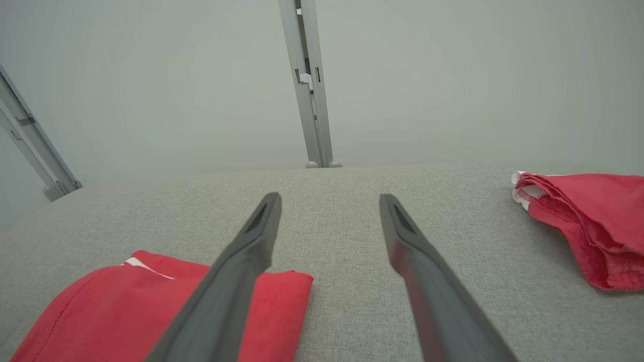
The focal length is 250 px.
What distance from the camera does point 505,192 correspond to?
313mm

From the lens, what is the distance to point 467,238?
0.253 m

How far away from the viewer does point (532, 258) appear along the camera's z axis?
0.223 meters

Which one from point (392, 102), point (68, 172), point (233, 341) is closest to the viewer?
point (233, 341)

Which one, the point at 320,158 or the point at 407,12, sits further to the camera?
the point at 320,158

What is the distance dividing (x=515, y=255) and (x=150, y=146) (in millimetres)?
974

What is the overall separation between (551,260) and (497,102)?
51.8cm

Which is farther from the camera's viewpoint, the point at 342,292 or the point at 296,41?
the point at 296,41

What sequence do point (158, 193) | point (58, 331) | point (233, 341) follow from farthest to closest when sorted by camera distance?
point (158, 193) → point (58, 331) → point (233, 341)

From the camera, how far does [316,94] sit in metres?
0.662

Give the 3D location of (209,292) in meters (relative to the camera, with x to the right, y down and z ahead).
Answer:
(-0.029, 0.029, 0.063)

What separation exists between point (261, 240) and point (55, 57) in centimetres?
105.6

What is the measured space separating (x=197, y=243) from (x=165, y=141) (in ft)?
2.141

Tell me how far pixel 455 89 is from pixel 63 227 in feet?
2.719

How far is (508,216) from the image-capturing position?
0.273 metres

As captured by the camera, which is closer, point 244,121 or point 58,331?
point 58,331

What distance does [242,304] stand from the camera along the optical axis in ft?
0.223

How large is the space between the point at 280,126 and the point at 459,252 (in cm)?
59.0

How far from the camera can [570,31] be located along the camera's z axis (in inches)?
20.03

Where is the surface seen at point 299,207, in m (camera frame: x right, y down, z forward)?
(-0.031, 0.037, 0.334)

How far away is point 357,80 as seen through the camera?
62.8cm

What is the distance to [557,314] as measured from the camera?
18.0 cm

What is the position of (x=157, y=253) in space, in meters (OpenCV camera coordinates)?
(-0.197, 0.088, 0.293)
